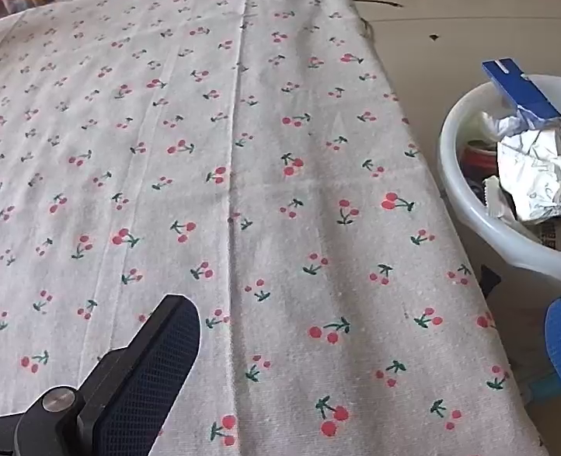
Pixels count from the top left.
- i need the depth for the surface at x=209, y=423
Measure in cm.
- 20 cm
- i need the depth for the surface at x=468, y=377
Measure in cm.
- 19 cm
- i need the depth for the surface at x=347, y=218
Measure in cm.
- 26 cm
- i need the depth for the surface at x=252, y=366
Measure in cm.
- 21 cm
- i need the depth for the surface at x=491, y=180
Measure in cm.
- 27 cm
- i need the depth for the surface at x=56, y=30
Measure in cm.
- 46 cm
